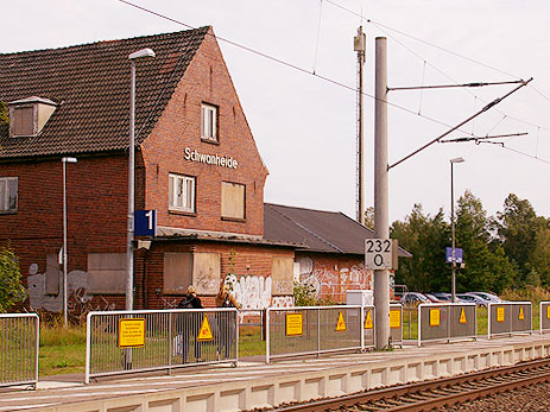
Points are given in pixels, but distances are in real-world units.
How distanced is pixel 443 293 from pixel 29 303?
124 feet

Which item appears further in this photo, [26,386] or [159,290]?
[159,290]

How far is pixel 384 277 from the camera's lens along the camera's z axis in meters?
23.4

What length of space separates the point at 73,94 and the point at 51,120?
1.47 metres

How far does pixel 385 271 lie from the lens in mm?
23330

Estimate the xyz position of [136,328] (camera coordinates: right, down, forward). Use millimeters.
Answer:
(-2332, 2053, 15919)

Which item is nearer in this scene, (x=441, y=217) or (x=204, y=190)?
(x=204, y=190)

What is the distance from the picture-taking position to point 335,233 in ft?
168

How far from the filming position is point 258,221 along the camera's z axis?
3928 centimetres

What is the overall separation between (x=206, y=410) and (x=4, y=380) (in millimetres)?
2982

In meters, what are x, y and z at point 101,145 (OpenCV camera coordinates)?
(-6.27, -2.19, 34.34)

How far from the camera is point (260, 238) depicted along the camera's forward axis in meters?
39.1

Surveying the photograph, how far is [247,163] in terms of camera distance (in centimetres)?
3851

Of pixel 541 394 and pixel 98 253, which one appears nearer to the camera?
pixel 541 394

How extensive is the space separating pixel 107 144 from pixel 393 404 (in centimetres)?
2083

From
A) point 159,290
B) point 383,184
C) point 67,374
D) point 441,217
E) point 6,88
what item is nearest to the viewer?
point 67,374

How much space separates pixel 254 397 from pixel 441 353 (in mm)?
8215

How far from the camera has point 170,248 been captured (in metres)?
32.2

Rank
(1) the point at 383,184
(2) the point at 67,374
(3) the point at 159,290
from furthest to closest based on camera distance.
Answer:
(3) the point at 159,290
(1) the point at 383,184
(2) the point at 67,374

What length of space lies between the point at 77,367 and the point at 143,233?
8667 millimetres

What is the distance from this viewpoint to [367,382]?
1789 centimetres

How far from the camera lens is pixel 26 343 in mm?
14211

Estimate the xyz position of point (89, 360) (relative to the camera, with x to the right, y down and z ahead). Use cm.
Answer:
(-297, 247, 1520)
